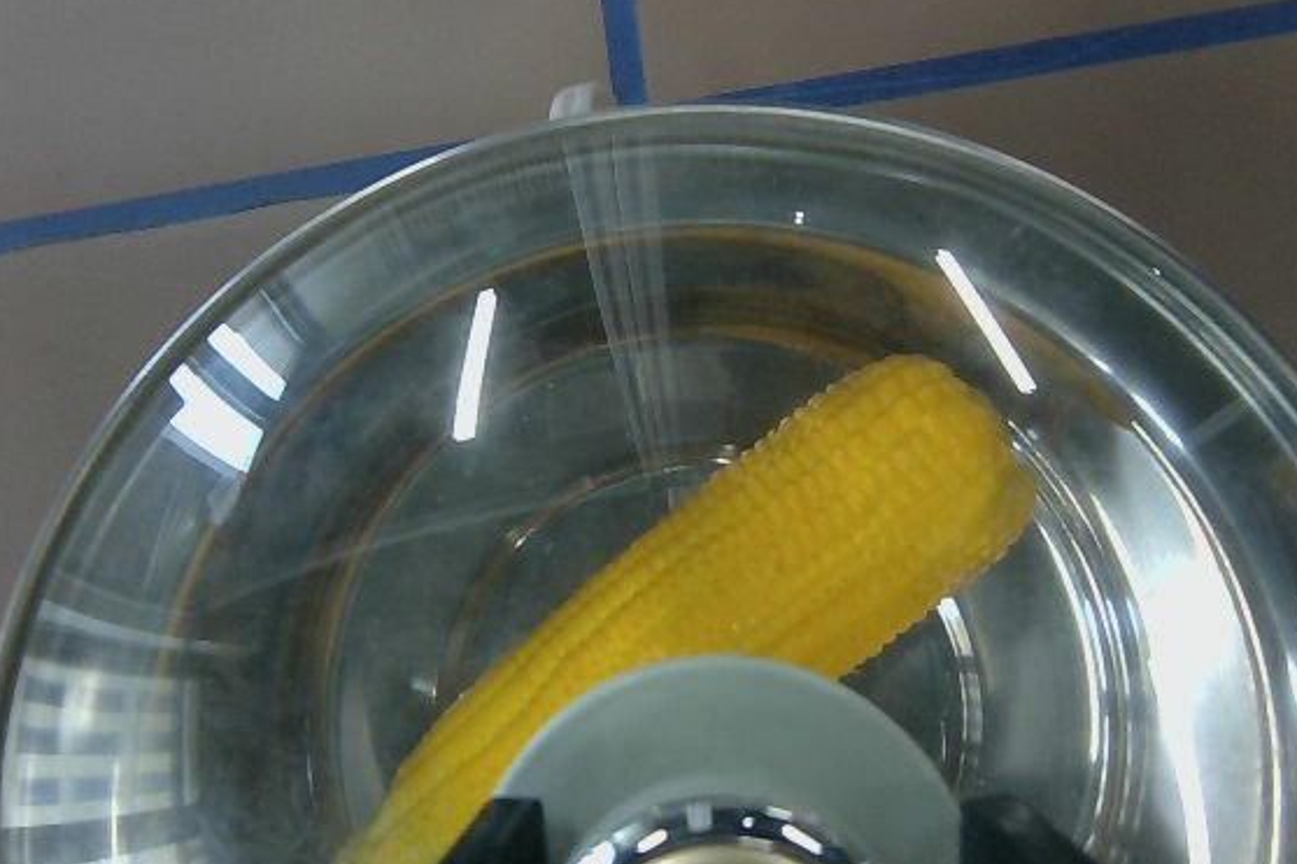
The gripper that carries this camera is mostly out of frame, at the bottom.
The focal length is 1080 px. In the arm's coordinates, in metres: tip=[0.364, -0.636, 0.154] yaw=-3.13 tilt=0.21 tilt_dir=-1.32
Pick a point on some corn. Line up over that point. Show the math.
Corn: at (886, 492)
Spot straight below the gripper: (748, 830)
Error right in the image: about 0.030 m
Error up in the image: about 0.053 m
Image right, in the arm's axes = (cos(yaw), sin(yaw)) = (cos(-3.13), sin(-3.13)) = (-1.000, -0.012)
Image up, in the arm's axes = (-sin(yaw), cos(yaw)) = (0.012, -1.000)
Move = error right * image right + error up * image up = 0.030 * (-1.000, -0.012) + 0.053 * (0.012, -1.000) = (-0.029, -0.053) m
Target = tip + move = (0.364, -0.636) + (-0.029, -0.053) = (0.335, -0.689) m
Length of the move = sqrt((-0.029)^2 + (-0.053)^2) = 0.060 m
Lined up before the move (within 0.02 m)? 0.060 >= 0.02, so no
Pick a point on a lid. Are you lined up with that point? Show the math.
Lid: at (445, 497)
Spot straight below the gripper: (748, 830)
Error right in the image: about -0.071 m
Error up in the image: about 0.056 m
Image right, in the arm's axes = (cos(yaw), sin(yaw)) = (cos(-3.13), sin(-3.13)) = (-1.000, -0.012)
Image up, in the arm's axes = (-sin(yaw), cos(yaw)) = (0.012, -1.000)
Move = error right * image right + error up * image up = -0.071 * (-1.000, -0.012) + 0.056 * (0.012, -1.000) = (0.072, -0.055) m
Target = tip + move = (0.364, -0.636) + (0.072, -0.055) = (0.436, -0.691) m
Length of the move = sqrt(0.072^2 + (-0.055)^2) = 0.091 m
Lined up (within 0.02 m)? 0.091 >= 0.02, so no
